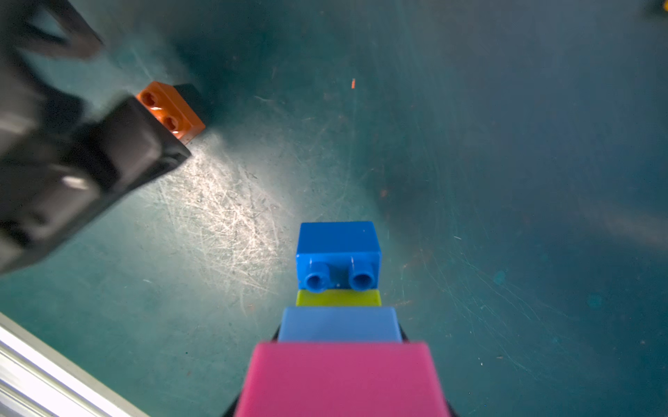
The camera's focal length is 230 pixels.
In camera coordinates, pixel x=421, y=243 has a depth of 8in.
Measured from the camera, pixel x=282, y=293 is 8in away.
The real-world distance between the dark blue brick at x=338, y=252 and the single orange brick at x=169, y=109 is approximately 5in.
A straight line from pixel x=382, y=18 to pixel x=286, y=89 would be 3in long.
